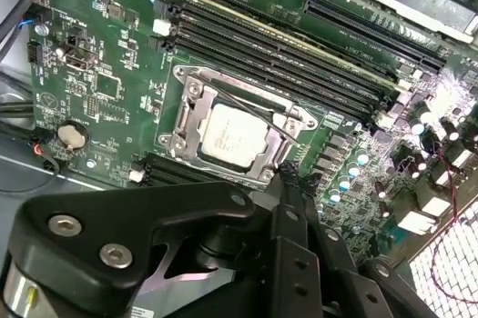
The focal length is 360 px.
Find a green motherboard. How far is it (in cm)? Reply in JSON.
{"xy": [336, 70], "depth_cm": 22.2}
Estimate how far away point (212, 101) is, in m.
0.24
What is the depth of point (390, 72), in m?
0.22
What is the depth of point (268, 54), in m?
0.22
